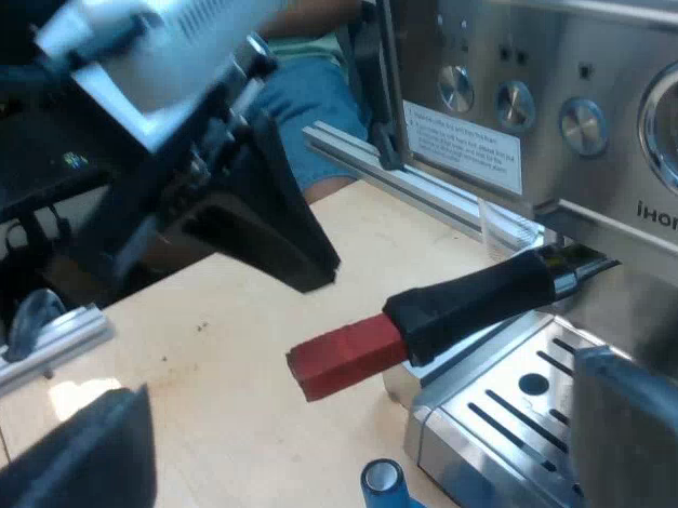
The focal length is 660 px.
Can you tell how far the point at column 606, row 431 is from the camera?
3.7 inches.

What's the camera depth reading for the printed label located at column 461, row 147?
11.1 inches.

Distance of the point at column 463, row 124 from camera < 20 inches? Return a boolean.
True

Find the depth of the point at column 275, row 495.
17.8 inches.

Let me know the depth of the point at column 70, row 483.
3.0 inches.

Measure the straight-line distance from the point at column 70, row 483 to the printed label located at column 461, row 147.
9.2 inches.

